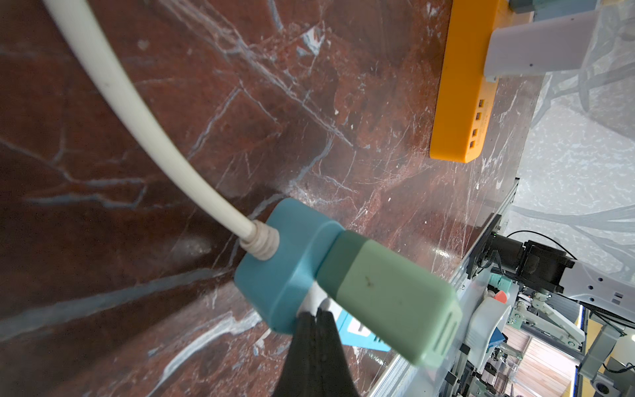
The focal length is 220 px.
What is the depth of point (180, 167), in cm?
7.2
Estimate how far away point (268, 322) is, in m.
0.08
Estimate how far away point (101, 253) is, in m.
0.07
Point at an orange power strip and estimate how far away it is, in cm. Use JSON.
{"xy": [466, 93], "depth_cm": 17.7}
